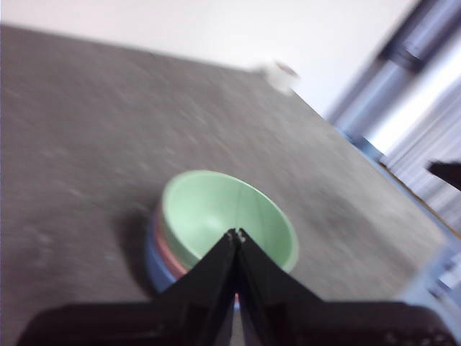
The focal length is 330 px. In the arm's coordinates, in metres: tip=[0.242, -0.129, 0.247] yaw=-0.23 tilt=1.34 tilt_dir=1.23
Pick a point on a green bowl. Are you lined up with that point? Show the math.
Green bowl: at (205, 203)
Where the gripper would land if lowered straight down: below the image
Error right in the image ≈ 0.041 m
Error up in the image ≈ 0.217 m
Image right, in the arm's axes = (cos(yaw), sin(yaw)) = (cos(-0.23), sin(-0.23)) = (0.974, -0.228)
Image up, in the arm's axes = (-sin(yaw), cos(yaw)) = (0.228, 0.974)
Move = error right × image right + error up × image up = 0.041 × (0.974, -0.228) + 0.217 × (0.228, 0.974) = (0.089, 0.202) m
New position = tip + move = (0.242, -0.129) + (0.089, 0.202) = (0.331, 0.073) m
Length of the move = √(0.089² + 0.202²) = 0.221 m
Lined up (within 0.02 m)? 0.221 ≥ 0.02, so no
